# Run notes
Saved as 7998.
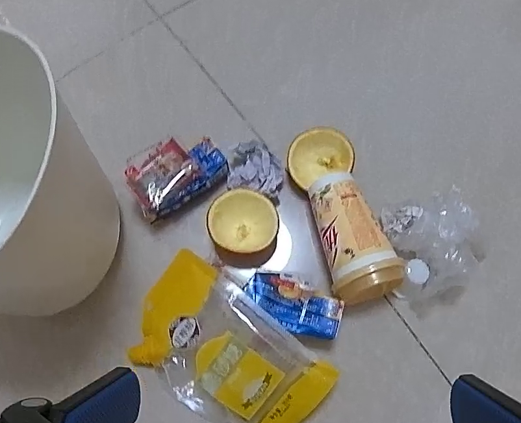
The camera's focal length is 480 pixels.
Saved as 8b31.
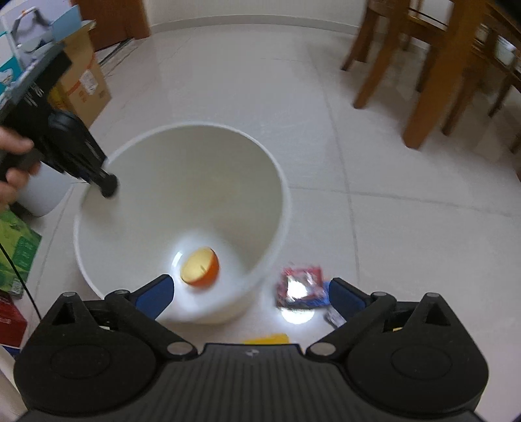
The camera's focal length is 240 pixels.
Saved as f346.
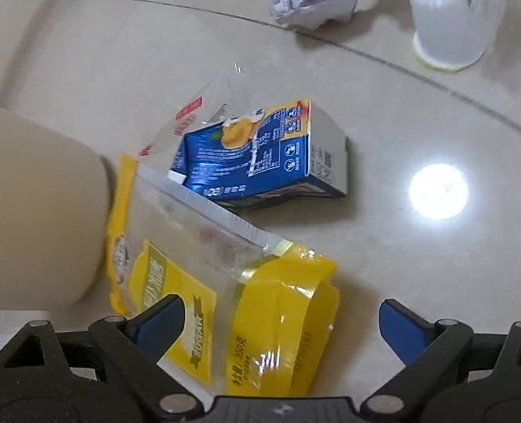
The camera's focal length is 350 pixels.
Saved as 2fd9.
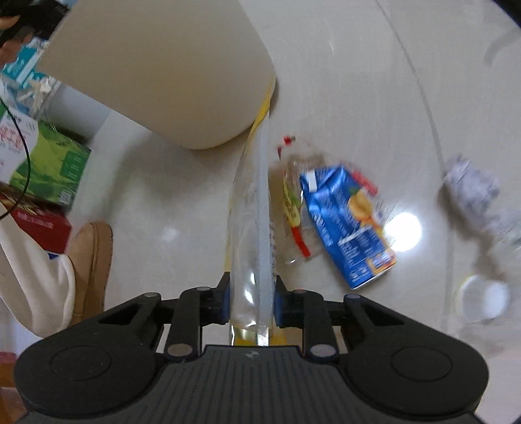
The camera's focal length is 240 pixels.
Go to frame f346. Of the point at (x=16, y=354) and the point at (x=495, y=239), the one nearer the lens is the point at (x=16, y=354).
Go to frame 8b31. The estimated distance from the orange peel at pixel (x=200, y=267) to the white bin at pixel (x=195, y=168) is seventeen centimetres.
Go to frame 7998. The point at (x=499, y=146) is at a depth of sixty centimetres.
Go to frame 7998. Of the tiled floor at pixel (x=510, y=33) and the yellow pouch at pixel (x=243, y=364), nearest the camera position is the yellow pouch.
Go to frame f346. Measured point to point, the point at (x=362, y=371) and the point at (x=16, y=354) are fifteen centimetres apart.
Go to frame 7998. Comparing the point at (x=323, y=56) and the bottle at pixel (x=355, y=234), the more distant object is the point at (x=323, y=56).
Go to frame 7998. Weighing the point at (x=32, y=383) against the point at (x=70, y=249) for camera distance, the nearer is the point at (x=70, y=249).
